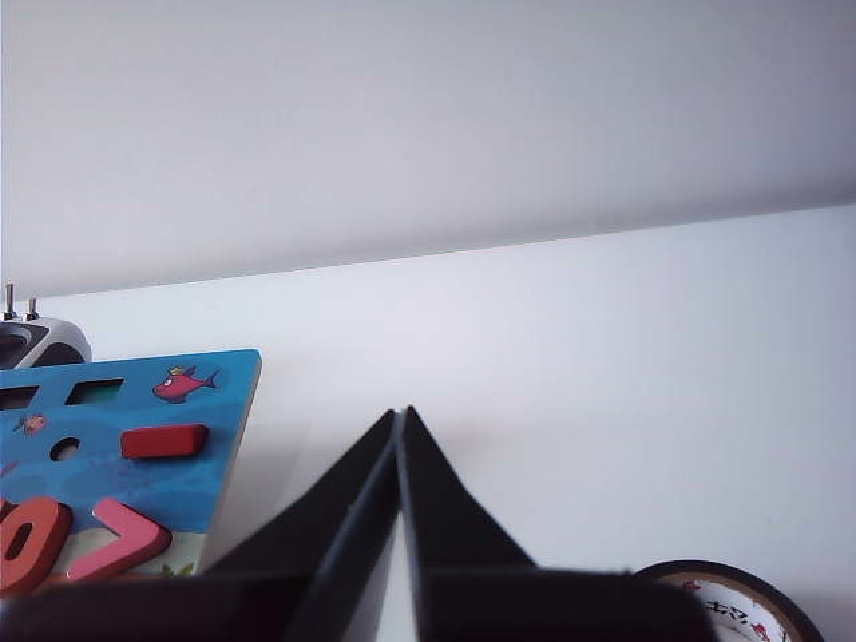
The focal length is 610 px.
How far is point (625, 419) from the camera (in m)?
0.298
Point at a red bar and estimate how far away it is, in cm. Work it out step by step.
Position in the image: (179, 440)
Edges: (120, 444), (206, 438)
Size in pixels = √((206 − 120)² + (444 − 438)²) = 86 px
Physical size ≈ 3.3 cm
Depth = focal length × physical size ÷ size in pixels = 610 × 3.3 ÷ 86 = 23.4 cm
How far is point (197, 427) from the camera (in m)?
0.249
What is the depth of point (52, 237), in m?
0.565
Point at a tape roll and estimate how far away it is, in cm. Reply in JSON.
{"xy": [746, 607], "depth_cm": 18.2}
